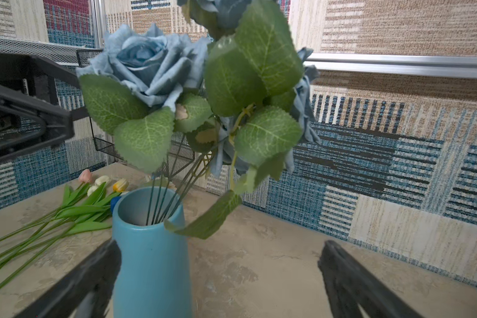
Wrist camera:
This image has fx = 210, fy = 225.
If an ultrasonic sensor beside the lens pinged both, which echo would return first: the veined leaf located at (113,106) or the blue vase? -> the veined leaf
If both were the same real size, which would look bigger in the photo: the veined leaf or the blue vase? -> the veined leaf
